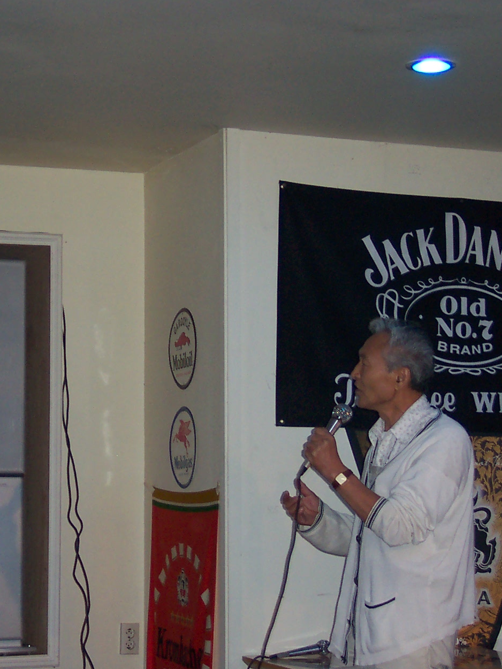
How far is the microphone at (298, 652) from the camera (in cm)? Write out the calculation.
Edges: (269, 659), (329, 641)
True size across the view ~ 21.1 cm
Apparent size = sqrt((329 - 269)**2 + (659 - 641)**2) = 63 px
Focal length ~ 1640 px
Depth = focal length * true size / apparent size = 1640 * 21.1 / 63 = 549.3 cm
